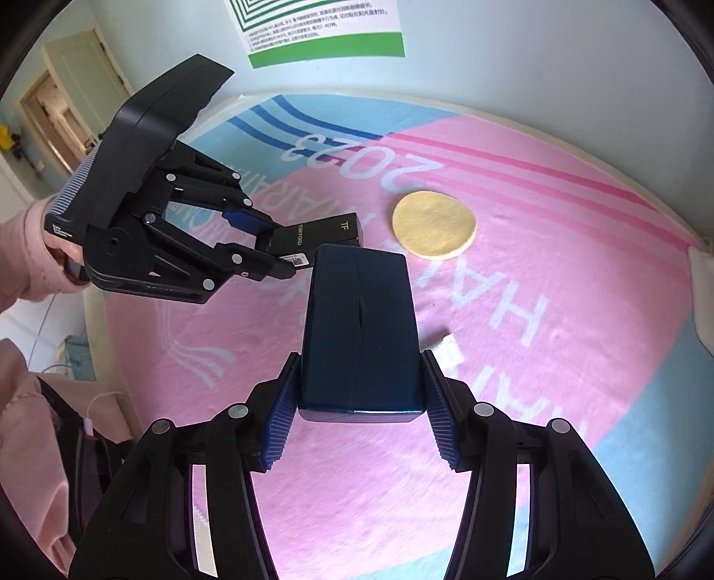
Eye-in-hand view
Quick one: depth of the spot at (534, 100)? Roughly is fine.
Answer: 0.27 metres
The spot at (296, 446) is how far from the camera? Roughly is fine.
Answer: 0.17 metres
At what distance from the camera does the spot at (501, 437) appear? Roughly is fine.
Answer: 0.06 metres
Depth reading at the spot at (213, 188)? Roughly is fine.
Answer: 0.16 metres
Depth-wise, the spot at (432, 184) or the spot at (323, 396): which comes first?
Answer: the spot at (323, 396)
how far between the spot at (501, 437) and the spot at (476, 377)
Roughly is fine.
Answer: 0.12 metres
